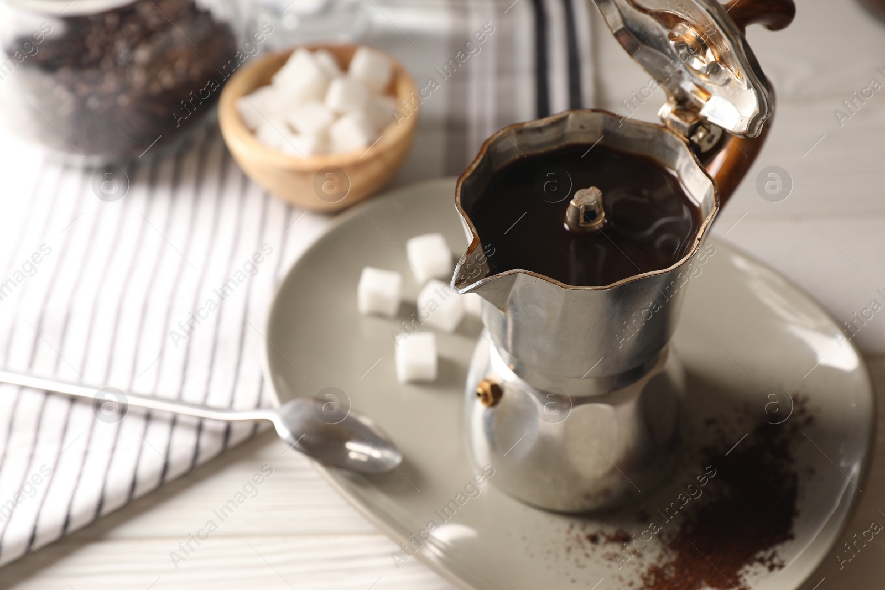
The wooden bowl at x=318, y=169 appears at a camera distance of 0.507 m.
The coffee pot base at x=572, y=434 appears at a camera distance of 0.411 m.
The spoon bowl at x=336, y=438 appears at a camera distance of 0.432 m.
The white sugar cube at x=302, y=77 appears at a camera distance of 0.534 m.
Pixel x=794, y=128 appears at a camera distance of 0.567 m.
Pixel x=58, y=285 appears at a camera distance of 0.509 m.
